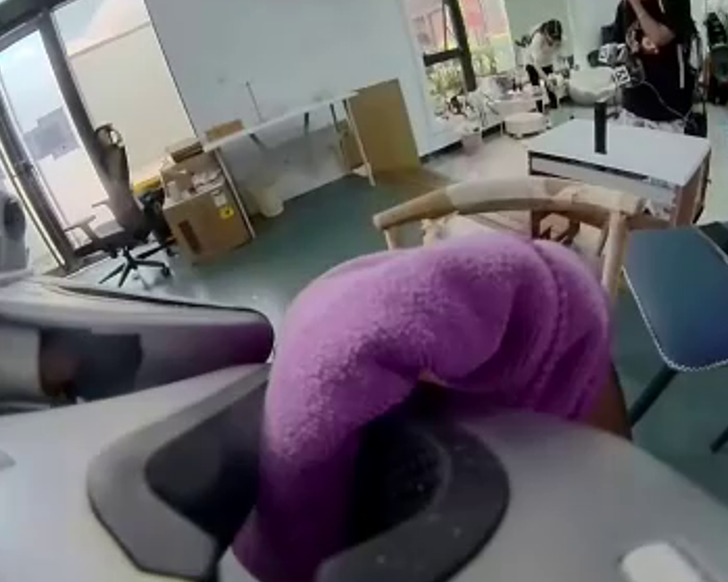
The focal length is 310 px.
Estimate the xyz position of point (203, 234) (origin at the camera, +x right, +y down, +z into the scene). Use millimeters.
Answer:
(-1080, -352, 1922)

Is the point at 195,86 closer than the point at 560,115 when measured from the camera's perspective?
Yes

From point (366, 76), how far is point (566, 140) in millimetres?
2196

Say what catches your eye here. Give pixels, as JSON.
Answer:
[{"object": "bunched purple terry cloth", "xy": [447, 313]}]

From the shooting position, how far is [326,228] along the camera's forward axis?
201.4 cm

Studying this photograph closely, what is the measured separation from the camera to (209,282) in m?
1.794

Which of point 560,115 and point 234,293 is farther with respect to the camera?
point 560,115

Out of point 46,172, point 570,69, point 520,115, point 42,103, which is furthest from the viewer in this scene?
point 570,69

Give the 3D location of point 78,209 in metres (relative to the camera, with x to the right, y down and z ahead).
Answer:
(-2.717, -0.653, 2.195)

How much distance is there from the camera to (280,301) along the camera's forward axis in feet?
4.972

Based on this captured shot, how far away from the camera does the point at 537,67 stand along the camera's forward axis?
2.931 meters

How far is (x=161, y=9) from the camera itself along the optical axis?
4.947 ft

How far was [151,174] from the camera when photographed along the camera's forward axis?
7.411 ft

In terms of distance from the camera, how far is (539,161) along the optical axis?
1087mm

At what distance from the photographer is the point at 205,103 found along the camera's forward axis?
80.52 inches

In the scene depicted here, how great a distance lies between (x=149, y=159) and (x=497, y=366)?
3130 mm

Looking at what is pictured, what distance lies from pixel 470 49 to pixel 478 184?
13.127 ft

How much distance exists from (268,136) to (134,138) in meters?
1.278
